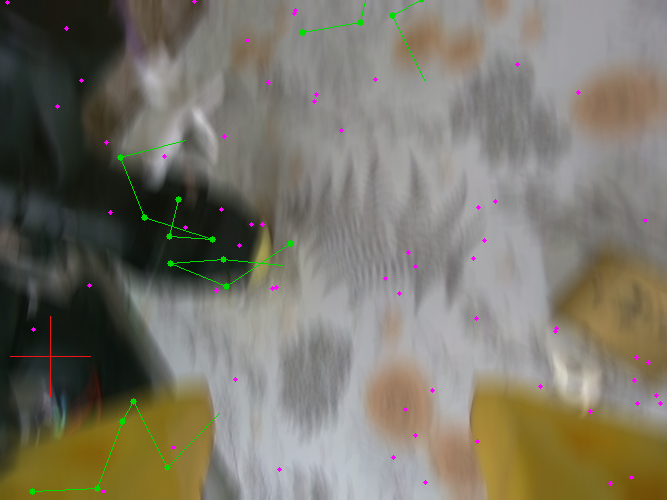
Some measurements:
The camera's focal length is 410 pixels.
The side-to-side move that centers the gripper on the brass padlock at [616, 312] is 11.5 cm right.
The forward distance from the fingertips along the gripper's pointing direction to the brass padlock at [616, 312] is 6.9 cm.
